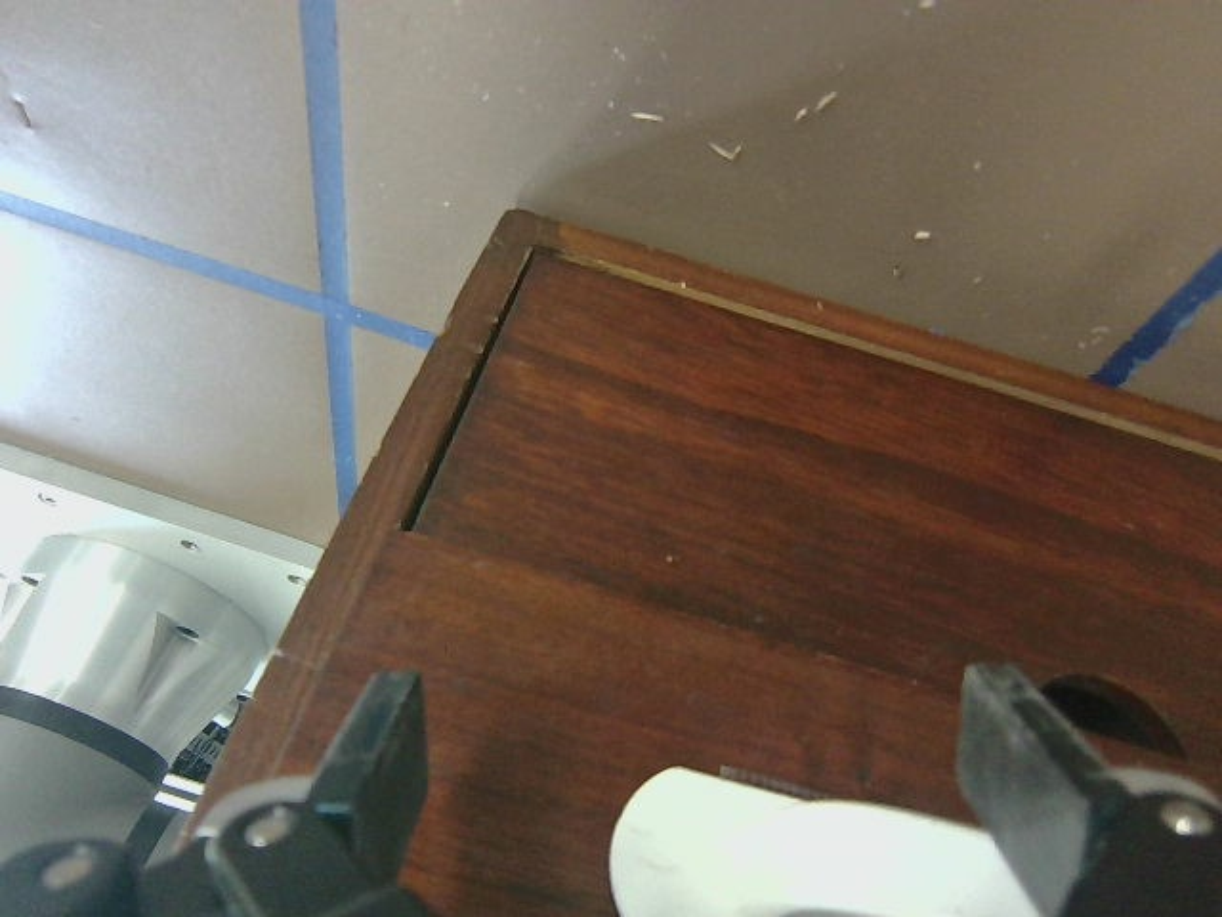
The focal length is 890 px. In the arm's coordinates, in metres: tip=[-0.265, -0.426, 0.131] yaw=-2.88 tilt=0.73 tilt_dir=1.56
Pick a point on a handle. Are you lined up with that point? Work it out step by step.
Handle: at (764, 849)
Spot straight below the gripper: (789, 212)
Error right in the picture ≈ 0.020 m (as if seen from straight overhead; perspective puts the point's pixel left of the landing spot)
Error up in the picture ≈ -0.034 m
Picture right, in the arm's axes = (cos(yaw), sin(yaw)) = (cos(-2.88), sin(-2.88)) = (-0.966, -0.259)
Picture up, in the arm's axes = (-sin(yaw), cos(yaw)) = (0.259, -0.966)
Move = error right × picture right + error up × picture up = 0.020 × (-0.966, -0.259) + (-0.034) × (0.259, -0.966) = (-0.028, 0.028) m
Target = tip + move = (-0.265, -0.426) + (-0.028, 0.028) = (-0.293, -0.398) m
Distance to move = √((-0.028)² + 0.028²) = 0.040 m
Lined up (within 0.02 m)? 0.040 ≥ 0.02, so no
